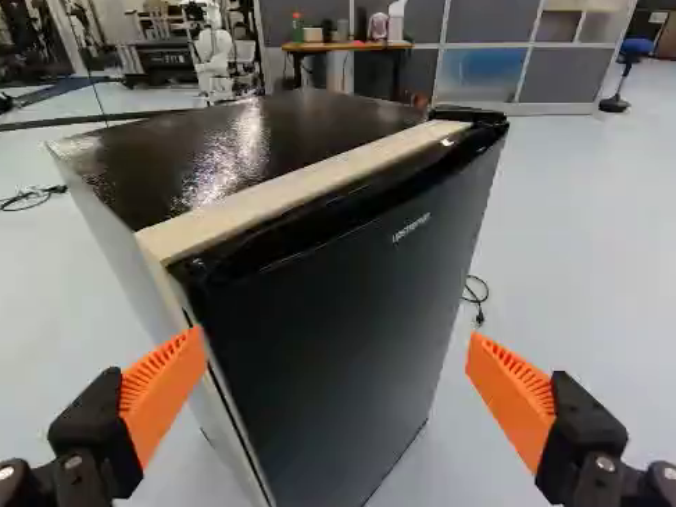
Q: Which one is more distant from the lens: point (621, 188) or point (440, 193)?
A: point (621, 188)
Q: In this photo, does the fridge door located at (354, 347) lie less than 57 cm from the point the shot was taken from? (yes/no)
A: yes
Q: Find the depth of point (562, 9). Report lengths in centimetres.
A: ~304 cm
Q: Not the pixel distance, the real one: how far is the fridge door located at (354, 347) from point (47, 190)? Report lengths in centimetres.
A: ~276 cm
